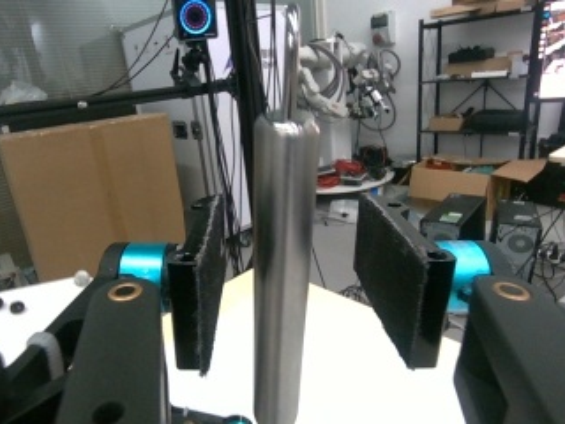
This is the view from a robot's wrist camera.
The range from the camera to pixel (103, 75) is 2530 millimetres.
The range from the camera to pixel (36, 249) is 1657 millimetres.
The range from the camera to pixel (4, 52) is 2113 millimetres.
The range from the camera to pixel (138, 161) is 1852 millimetres.
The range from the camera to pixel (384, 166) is 3316 millimetres.
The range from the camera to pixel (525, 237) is 1591 millimetres.
